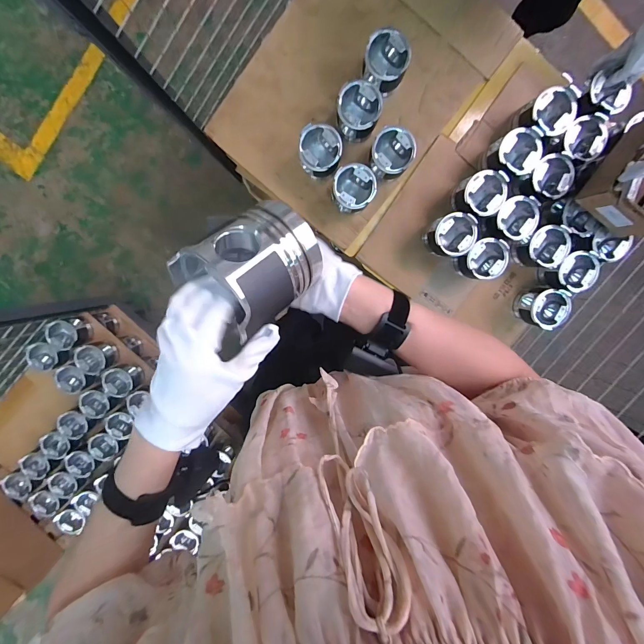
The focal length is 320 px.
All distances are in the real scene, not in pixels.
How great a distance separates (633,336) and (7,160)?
2116 millimetres

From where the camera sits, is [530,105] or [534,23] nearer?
[530,105]

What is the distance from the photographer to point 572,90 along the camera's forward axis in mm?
693

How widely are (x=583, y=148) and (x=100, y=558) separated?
1.145 m

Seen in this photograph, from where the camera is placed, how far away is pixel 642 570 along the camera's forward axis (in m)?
0.165

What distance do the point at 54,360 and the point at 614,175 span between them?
161.3 cm

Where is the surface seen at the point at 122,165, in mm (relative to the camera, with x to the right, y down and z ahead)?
(-841, -657, 1336)

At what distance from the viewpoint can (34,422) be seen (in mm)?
1177

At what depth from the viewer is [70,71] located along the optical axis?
4.163 feet

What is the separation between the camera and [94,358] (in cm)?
106.7

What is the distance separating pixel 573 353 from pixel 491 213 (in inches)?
14.47

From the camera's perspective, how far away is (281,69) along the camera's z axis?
0.796 m

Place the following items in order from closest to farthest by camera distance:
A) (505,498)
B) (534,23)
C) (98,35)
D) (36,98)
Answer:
(505,498), (98,35), (534,23), (36,98)

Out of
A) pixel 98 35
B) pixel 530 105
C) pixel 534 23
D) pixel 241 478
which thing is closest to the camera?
pixel 241 478

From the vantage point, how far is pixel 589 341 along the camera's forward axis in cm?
68.8

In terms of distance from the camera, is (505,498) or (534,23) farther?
(534,23)

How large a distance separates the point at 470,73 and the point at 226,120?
0.608 metres

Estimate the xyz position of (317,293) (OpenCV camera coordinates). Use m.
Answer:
(-0.005, -0.031, 0.347)

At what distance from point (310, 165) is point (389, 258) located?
30.6 cm

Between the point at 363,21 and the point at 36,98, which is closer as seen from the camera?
the point at 363,21

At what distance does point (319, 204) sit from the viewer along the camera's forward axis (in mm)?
850

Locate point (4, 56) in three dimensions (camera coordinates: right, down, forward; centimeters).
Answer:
(-125.0, -104.5, 125.1)

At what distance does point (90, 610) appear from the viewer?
27.1 cm
